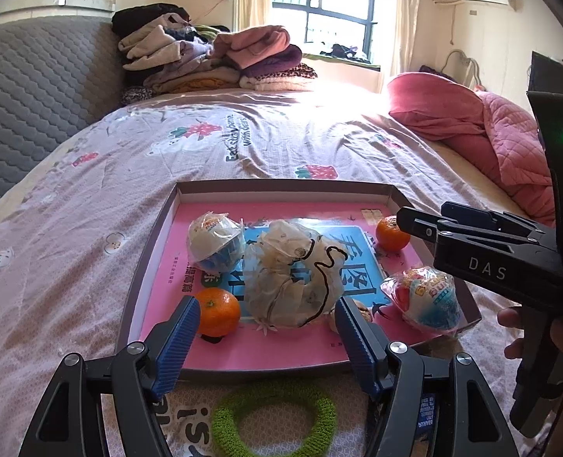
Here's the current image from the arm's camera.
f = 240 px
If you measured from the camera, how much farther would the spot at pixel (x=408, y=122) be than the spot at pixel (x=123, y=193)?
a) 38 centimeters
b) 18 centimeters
a
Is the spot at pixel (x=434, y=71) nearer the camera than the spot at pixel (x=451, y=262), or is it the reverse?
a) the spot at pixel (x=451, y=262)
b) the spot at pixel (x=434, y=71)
a
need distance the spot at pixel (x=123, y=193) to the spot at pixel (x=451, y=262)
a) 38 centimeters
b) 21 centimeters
a
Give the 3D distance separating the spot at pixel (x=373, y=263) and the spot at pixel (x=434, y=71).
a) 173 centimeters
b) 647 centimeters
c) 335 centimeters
c
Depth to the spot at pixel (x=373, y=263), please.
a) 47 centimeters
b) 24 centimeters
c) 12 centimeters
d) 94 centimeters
b
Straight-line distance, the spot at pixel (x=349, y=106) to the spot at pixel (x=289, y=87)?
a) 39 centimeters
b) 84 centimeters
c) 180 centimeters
a
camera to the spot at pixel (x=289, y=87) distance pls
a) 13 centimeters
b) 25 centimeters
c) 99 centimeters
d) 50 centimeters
c
